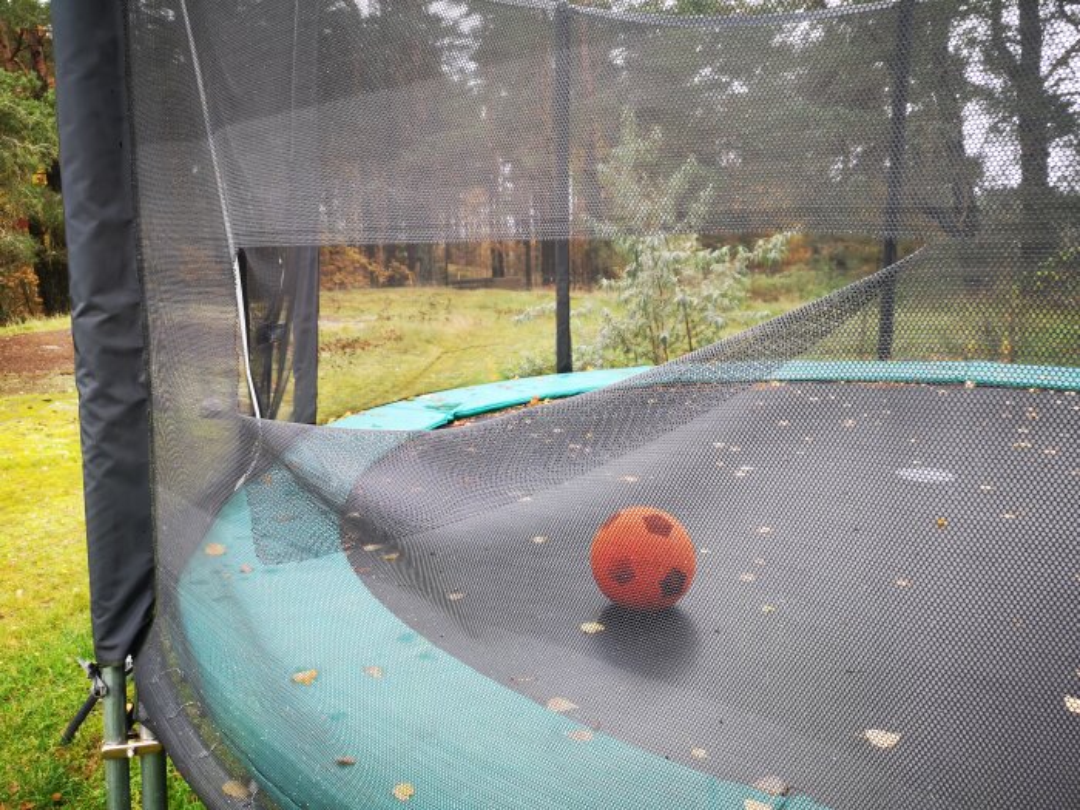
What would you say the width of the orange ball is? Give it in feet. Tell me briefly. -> Close to 0.7 feet.
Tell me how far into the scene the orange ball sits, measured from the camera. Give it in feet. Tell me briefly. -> 5.9 feet or so.
